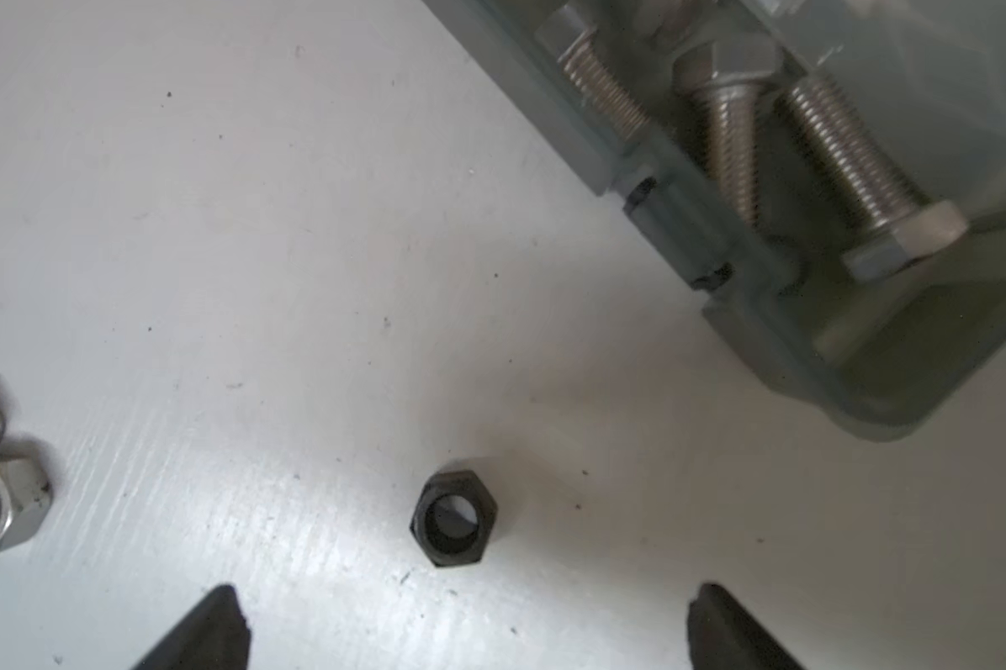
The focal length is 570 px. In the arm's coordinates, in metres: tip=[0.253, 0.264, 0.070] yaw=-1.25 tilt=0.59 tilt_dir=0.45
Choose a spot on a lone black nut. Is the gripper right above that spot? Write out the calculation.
Lone black nut: at (458, 520)
Going straight down, the gripper lands at: (480, 525)
Error right in the picture ≈ -0.007 m
Error up in the picture ≈ -0.002 m
Picture right, in the arm's axes = (cos(yaw), sin(yaw)) = (cos(-1.25), sin(-1.25)) = (0.315, -0.949)
Picture up, in the arm's axes = (-sin(yaw), cos(yaw)) = (0.949, 0.315)
Move = error right × picture right + error up × picture up = -0.007 × (0.315, -0.949) + (-0.002) × (0.949, 0.315) = (-0.004, 0.006) m
Goal = tip + move = (0.253, 0.264) + (-0.004, 0.006) = (0.249, 0.270) m
Distance to move = √((-0.004)² + 0.006²) = 0.007 m
Lined up (within 0.02 m)? 0.007 < 0.02, so yes
